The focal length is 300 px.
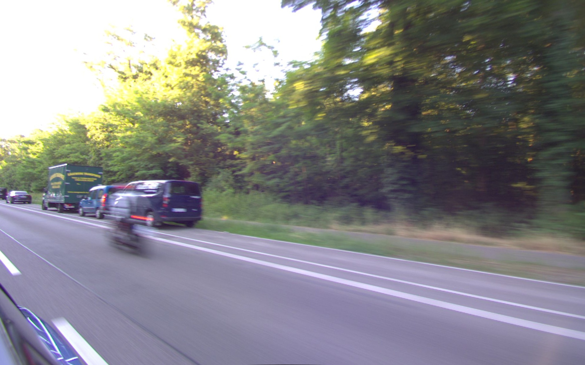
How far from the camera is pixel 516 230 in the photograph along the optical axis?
1086 centimetres

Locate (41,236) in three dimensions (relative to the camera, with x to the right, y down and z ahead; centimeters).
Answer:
(-795, 172, 980)

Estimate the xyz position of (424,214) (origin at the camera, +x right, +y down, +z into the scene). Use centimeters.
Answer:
(606, 141, 1344)

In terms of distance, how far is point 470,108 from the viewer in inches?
416

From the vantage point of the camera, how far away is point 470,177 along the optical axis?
1613cm

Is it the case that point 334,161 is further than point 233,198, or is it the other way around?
point 334,161

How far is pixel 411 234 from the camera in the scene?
1102 cm

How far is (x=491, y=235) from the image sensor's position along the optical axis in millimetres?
10482

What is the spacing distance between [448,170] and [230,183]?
581 inches

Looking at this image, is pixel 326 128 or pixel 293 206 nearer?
pixel 293 206

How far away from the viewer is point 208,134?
2898 cm

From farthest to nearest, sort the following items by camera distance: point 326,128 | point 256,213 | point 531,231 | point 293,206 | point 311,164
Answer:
point 311,164, point 326,128, point 256,213, point 293,206, point 531,231

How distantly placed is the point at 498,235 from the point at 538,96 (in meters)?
4.70

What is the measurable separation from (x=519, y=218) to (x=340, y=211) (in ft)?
23.8

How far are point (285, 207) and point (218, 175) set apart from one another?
40.3 ft

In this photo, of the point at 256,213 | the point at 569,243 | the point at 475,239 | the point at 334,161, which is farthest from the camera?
the point at 334,161

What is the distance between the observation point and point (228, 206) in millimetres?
18435

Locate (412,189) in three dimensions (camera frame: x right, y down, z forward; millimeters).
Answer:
(5161, 309, 12650)

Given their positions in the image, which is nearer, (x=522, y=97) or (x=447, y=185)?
(x=522, y=97)

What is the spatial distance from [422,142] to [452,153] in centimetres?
571

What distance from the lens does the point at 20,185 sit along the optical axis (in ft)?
223

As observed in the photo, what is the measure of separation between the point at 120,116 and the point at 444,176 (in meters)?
28.7

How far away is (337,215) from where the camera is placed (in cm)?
1336
